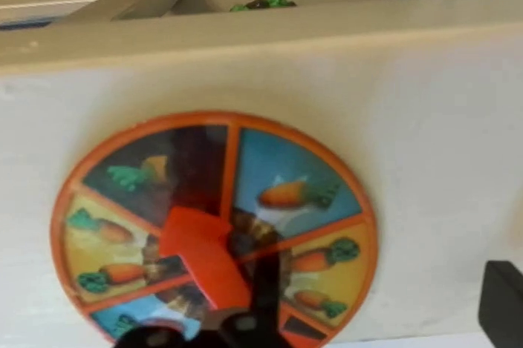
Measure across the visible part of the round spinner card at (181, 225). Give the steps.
Physical size ≈ 9.4 cm
Edge pixels: (52, 216), (376, 241)
Size in pixels = sqrt((376 - 52)^2 + (241 - 216)^2) = 325 px
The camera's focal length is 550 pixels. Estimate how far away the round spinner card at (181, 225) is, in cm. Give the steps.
Distance = focal length * physical size / size in pixels = 550 * 9.4 / 325 = 15.9 cm
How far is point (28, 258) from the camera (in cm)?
16.4
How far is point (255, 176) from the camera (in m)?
0.15
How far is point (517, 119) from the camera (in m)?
0.15
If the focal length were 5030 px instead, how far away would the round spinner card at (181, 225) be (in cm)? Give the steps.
Distance = focal length * physical size / size in pixels = 5030 * 9.4 / 325 = 145.5 cm
